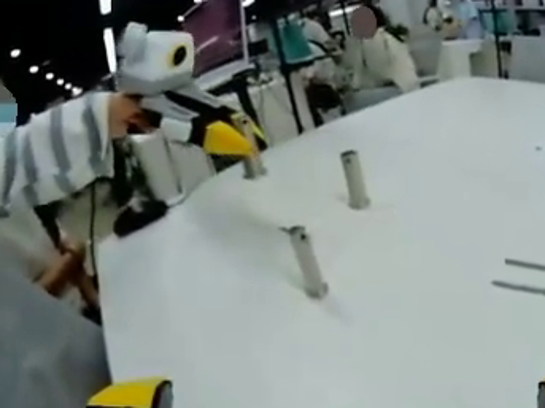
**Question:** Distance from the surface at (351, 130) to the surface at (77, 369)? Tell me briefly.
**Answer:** ~61.3cm

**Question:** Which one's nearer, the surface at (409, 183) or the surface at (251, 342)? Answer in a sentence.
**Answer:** That's the surface at (251, 342).

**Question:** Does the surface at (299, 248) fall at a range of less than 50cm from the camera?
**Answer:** Yes

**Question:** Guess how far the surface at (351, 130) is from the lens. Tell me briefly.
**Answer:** 66.0cm or so.

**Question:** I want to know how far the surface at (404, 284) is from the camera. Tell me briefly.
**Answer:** Depth: 24.4cm.

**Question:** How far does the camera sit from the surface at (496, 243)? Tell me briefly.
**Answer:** 24.4cm from the camera.

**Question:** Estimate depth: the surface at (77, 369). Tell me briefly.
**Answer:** Maybe 26.0cm.

